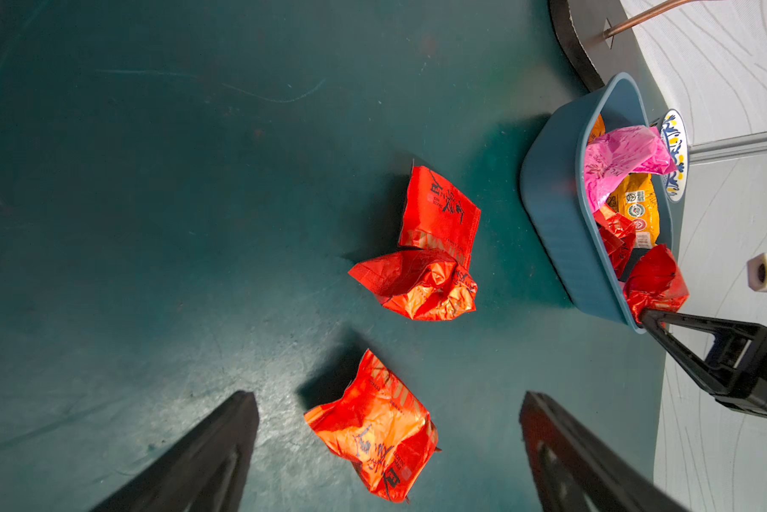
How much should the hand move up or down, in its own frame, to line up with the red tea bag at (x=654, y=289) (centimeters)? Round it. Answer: Move 7 cm down.
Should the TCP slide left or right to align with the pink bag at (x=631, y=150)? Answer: For the pink bag at (x=631, y=150), it's right.
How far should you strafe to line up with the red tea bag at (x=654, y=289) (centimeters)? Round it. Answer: Close to 26 cm to the right.
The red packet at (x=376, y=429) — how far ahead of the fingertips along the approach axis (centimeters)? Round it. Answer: I'd say 5 cm.
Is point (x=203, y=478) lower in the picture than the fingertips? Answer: Yes.
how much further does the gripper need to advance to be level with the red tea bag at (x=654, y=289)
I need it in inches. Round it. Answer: Roughly 7 in.
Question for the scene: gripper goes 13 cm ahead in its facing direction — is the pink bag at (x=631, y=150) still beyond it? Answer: Yes
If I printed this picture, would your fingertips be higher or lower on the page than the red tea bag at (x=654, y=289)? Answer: The fingertips are lower in the picture.
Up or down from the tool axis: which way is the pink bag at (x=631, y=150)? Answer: You'd move up.
